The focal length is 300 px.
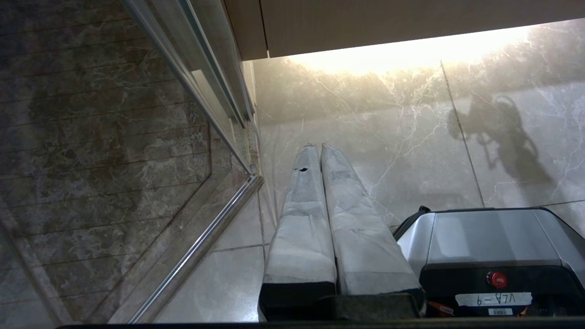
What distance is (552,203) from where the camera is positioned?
279 mm

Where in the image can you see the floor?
[411,136]
